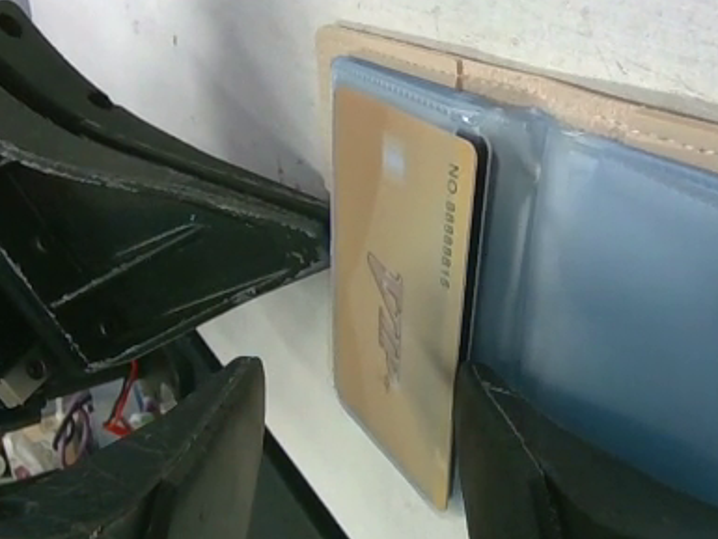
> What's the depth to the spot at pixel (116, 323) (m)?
0.216 metres from the camera.
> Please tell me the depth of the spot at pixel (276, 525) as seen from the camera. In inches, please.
12.8 inches.
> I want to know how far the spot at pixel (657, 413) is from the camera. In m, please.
The depth is 0.113 metres.
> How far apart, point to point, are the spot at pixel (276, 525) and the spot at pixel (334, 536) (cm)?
approx 5.7 centimetres
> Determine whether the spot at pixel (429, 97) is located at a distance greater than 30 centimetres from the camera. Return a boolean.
False
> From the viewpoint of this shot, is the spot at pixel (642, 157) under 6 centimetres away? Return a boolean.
False
